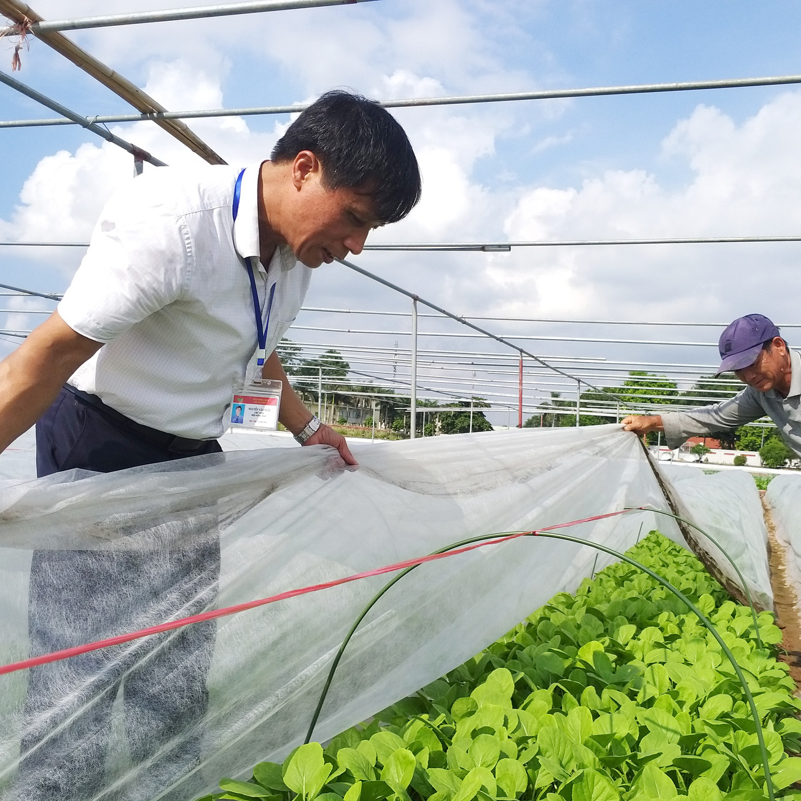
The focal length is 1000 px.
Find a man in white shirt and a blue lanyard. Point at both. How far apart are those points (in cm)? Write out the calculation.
Man in white shirt: pixel (158, 404), depth ≈ 198.4 cm
Blue lanyard: pixel (253, 280), depth ≈ 199.5 cm
Offset in the image plane ≈ 31.0 cm
Depth offset = 199.5 − 198.4 = 1.1 cm
Total distance = √(offset in the image plane² + depth offset²) = √(31.0² + 1.1²) = 31.0 cm
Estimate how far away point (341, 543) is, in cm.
224.4
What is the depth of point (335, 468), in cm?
233.7
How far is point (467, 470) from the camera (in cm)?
272.2
